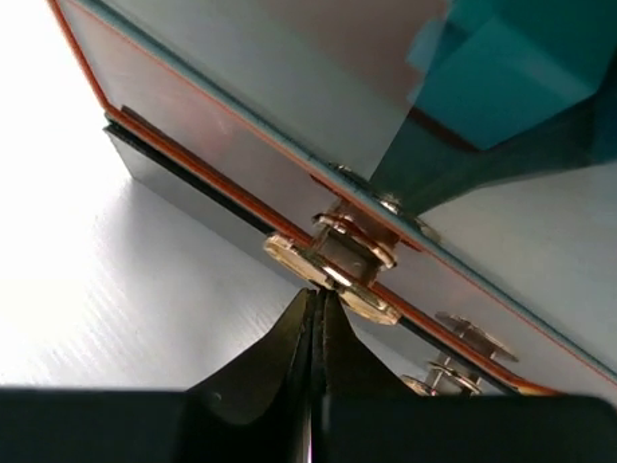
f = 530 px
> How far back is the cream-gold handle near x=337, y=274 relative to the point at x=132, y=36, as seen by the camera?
0.031 m
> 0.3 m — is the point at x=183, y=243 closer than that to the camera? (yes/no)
yes
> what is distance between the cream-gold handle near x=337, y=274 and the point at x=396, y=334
0.103 m
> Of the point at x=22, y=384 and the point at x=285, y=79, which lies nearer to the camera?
the point at x=285, y=79
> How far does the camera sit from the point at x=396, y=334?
0.223 m
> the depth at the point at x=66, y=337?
0.231 m
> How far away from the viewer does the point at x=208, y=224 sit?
0.238 m
